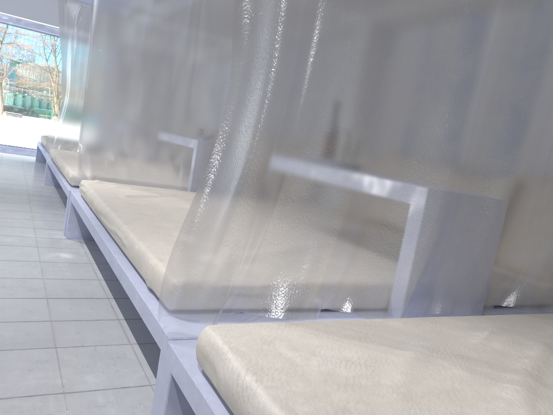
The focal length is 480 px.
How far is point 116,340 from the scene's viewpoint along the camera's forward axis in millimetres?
1753

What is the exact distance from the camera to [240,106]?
1168 mm

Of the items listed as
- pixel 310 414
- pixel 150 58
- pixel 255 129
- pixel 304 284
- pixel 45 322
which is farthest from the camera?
pixel 150 58

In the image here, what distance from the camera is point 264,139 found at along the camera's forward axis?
112 centimetres

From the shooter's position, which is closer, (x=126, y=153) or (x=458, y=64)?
(x=458, y=64)

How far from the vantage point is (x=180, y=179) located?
3334mm

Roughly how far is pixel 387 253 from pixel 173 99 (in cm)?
225

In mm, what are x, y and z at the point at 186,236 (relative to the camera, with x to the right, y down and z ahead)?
(-219, 71, 1160)

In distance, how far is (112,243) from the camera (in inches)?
75.4

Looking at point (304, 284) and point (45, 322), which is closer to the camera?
point (304, 284)

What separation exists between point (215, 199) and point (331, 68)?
1.46 ft

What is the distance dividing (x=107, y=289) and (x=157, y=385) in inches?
46.2

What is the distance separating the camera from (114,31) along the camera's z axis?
296 centimetres

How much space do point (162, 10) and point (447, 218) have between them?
2.45 meters

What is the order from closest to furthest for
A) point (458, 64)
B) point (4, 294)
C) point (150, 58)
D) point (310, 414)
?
point (310, 414) < point (458, 64) < point (4, 294) < point (150, 58)

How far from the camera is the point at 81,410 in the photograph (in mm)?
1299

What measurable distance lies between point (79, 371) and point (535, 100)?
1.71 m

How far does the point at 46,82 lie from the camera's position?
8831 millimetres

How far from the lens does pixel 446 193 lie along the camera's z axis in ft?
4.67

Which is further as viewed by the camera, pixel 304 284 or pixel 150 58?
pixel 150 58

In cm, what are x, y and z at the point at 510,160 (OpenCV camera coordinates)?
(79, -16, 161)

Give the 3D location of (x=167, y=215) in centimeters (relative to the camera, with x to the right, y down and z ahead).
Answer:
(-50, 4, 219)

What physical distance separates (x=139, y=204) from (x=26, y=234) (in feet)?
3.52
